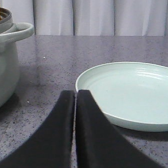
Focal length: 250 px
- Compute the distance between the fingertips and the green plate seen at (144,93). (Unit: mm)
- about 312 millimetres
